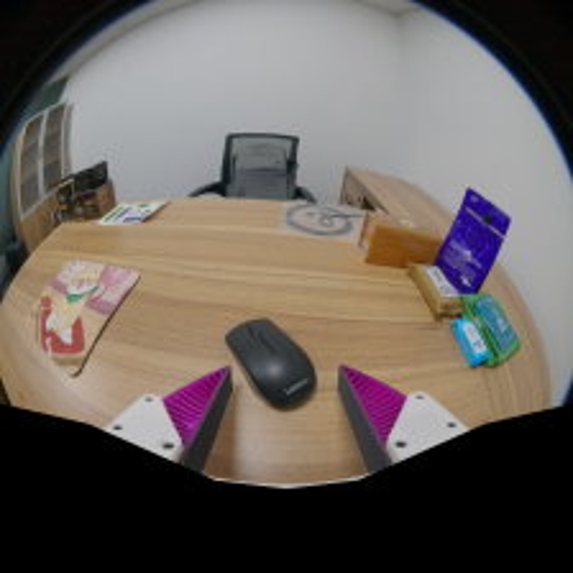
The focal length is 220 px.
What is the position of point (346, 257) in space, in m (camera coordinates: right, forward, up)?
(0.107, 0.389, 0.051)

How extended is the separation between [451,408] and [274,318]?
259 millimetres

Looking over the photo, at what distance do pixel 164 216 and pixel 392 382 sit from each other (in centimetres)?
55.5

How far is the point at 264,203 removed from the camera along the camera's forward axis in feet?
1.78

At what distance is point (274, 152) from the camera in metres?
1.00

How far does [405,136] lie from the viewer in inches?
45.21

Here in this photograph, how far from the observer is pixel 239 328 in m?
0.23

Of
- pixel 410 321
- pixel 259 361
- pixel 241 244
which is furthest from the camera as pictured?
pixel 241 244

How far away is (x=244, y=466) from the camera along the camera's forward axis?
0.14 meters

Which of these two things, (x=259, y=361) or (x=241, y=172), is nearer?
(x=259, y=361)

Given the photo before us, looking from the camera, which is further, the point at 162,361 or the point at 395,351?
the point at 395,351

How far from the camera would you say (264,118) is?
123.4 cm

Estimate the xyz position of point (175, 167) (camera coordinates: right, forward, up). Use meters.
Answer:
(-0.893, 1.443, 0.943)

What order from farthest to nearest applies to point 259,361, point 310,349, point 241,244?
point 241,244
point 310,349
point 259,361

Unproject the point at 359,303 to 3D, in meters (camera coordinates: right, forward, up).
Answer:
(0.102, 0.305, -0.025)

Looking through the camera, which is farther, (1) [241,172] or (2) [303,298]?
(1) [241,172]

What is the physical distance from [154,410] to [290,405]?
12.8 centimetres

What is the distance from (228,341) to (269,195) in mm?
937

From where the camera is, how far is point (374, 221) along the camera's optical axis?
347 mm

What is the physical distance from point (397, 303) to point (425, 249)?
0.14 metres

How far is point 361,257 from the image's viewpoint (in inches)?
15.58

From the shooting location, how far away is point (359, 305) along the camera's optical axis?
0.991ft

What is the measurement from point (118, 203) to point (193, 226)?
39.8cm
